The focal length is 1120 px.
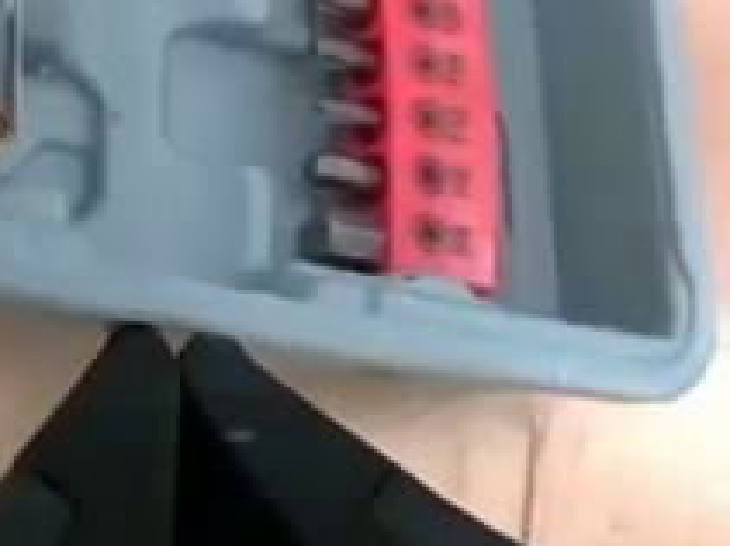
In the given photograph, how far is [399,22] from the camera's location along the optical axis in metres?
0.168

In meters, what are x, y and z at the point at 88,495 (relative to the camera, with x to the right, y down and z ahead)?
(-0.017, 0.014, 0.068)

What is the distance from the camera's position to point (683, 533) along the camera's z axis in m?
0.201

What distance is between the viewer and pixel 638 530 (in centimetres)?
19.5

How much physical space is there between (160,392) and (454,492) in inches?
3.60

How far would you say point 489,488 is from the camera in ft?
0.576

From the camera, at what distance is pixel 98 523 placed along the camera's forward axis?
6.4cm

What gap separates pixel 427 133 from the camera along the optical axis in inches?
6.59

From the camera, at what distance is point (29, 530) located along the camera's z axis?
6.3 cm

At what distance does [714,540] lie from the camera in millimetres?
206

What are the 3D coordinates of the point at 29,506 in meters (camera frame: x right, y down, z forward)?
(-0.020, 0.014, 0.066)

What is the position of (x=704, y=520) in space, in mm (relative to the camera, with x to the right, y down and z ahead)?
(53, 40, 206)

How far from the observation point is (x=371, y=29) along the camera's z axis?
168 millimetres
